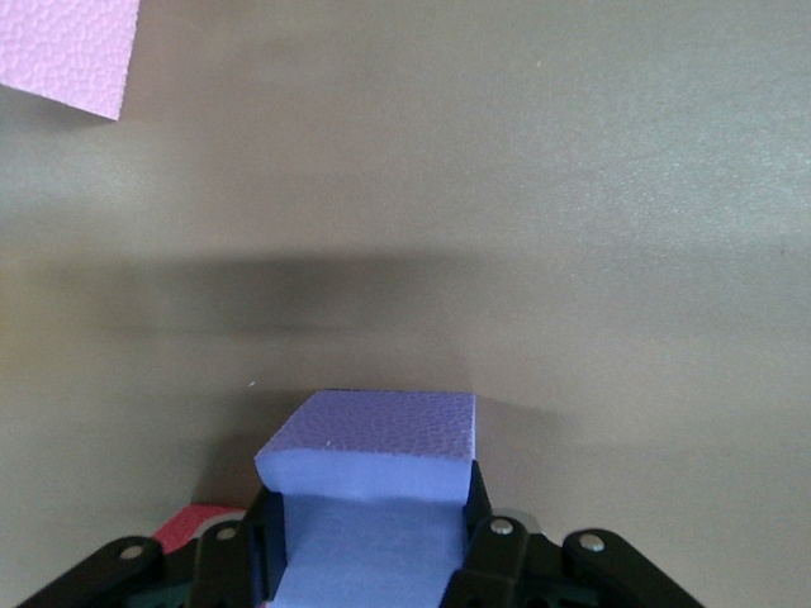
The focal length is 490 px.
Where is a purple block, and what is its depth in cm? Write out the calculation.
Location: (352, 443)
Edge pixels: (271, 440), (475, 449)
Size in the image = √((475 − 271)² + (449 − 440)²) = 204 px
Real size ≈ 5.7 cm
Depth = focal length × real size / size in the image = 490 × 5.7 / 204 = 13.7 cm
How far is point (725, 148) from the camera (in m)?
0.155
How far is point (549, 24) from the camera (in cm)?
15.9
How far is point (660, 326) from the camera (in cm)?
16.6
